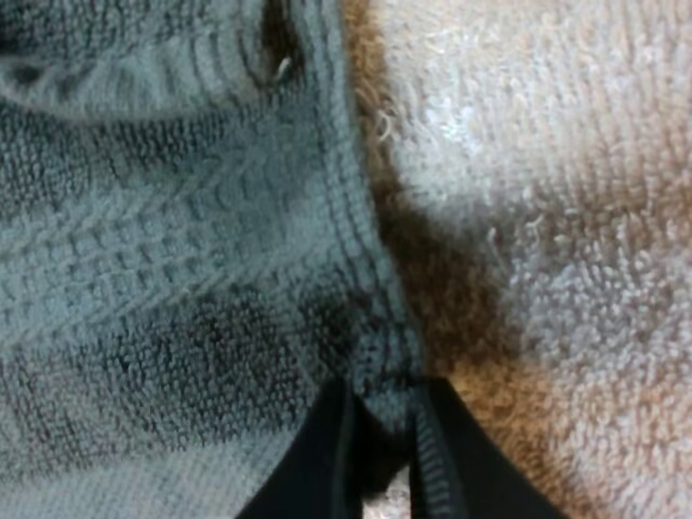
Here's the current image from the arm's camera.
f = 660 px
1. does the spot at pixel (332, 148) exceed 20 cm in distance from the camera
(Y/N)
N
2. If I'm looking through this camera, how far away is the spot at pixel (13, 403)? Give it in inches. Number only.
5.5
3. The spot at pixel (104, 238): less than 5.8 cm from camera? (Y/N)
N
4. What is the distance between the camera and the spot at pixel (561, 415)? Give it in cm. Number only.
11.5
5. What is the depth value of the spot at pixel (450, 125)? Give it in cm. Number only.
10.7
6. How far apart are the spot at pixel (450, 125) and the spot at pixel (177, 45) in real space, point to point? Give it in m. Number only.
0.049
